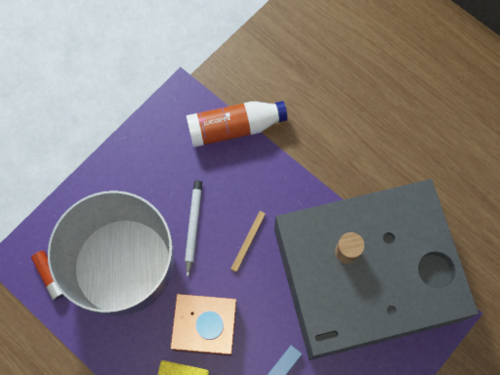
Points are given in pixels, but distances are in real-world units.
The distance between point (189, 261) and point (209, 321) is 4 inches.
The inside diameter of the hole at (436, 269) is 2 inches.
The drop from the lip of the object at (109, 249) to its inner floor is 4 inches.
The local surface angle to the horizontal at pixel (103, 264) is 0°.
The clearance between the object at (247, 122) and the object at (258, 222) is 4 inches.
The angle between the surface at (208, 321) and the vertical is 90°.
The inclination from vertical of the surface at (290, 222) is 90°.
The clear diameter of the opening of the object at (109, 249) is 6 inches.
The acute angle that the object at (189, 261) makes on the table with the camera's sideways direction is 85°.
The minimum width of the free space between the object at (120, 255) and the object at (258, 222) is 3 inches.
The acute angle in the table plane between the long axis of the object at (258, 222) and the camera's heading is 26°.
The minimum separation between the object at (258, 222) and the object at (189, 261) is 2 inches.
